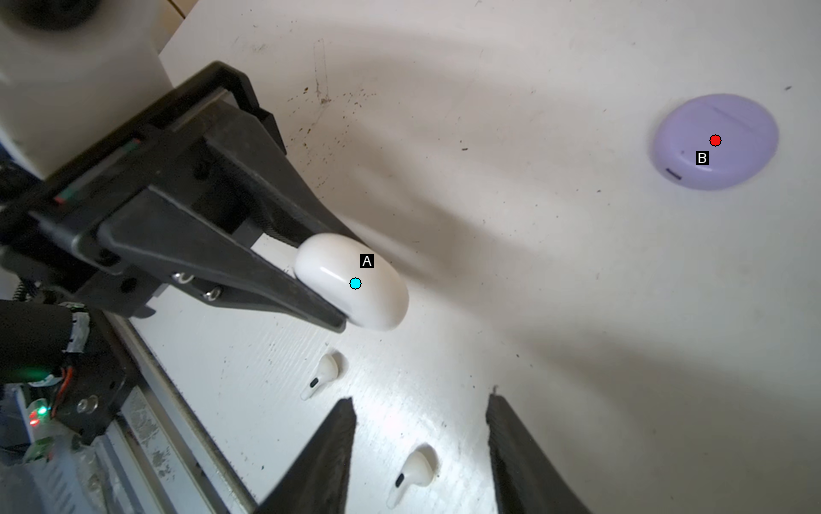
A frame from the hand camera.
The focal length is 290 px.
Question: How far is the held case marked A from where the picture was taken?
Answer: Somewhere near 0.099 m.

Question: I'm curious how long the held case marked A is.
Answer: It's about 0.044 m long.

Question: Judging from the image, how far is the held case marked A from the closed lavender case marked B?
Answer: That's roughly 0.196 m.

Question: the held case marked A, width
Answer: Somewhere near 0.023 m.

